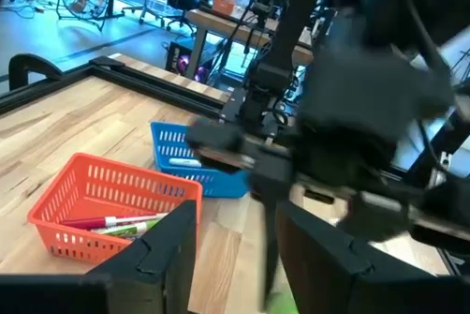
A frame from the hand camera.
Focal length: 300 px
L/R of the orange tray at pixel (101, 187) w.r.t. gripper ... Left.
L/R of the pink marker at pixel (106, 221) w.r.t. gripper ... Left.
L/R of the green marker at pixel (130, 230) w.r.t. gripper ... Left.
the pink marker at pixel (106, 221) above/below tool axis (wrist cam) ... Down: 117 millimetres.
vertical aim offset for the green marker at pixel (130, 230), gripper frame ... Down: 124 millimetres.
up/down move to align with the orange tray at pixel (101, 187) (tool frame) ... Down: 99 millimetres.
